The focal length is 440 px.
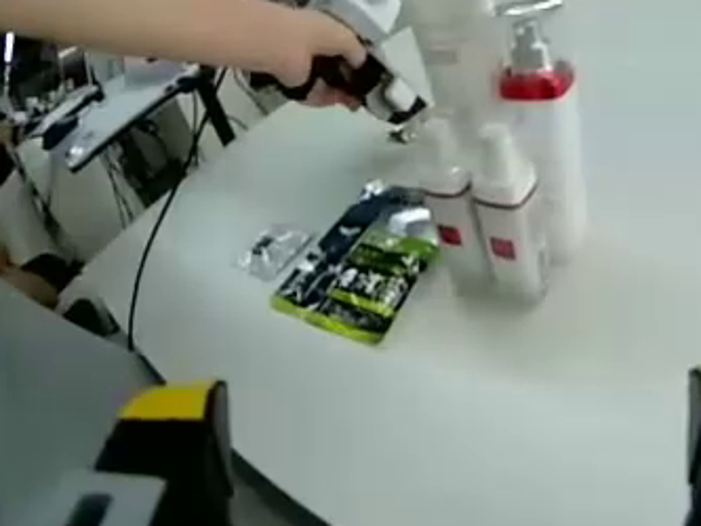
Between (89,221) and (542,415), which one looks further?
(89,221)

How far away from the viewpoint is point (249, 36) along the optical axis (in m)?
0.295

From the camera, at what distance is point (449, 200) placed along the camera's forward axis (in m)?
0.234

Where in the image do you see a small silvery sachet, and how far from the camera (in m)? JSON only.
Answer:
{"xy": [274, 249], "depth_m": 0.409}

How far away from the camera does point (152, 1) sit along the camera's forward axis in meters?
0.247

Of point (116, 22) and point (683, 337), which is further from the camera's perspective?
point (116, 22)

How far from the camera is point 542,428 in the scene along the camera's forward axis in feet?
0.652

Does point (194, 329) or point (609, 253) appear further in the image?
point (194, 329)

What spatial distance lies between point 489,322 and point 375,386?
79mm

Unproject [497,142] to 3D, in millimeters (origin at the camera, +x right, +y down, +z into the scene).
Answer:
(69, -57, 195)

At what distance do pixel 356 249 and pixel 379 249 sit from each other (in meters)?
0.021

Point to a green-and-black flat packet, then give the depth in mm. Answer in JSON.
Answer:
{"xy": [361, 272], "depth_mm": 336}

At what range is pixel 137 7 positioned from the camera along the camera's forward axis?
0.243m

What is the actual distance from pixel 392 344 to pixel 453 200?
4.03 inches

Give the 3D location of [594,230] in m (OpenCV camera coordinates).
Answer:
(0.170, -0.019, 0.275)

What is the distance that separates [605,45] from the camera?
0.501m

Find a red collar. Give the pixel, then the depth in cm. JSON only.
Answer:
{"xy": [537, 85], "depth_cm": 19.7}

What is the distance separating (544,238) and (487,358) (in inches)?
3.12

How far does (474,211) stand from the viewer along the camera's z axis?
9.19 inches

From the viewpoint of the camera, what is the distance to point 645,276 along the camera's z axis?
23.0 cm
